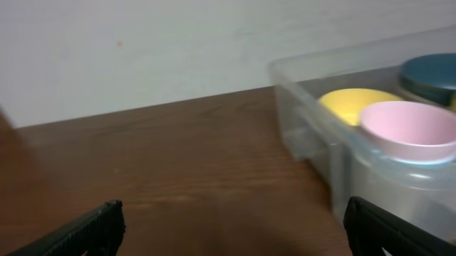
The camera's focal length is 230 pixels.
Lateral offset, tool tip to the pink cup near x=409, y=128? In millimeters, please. right 162 millimeters
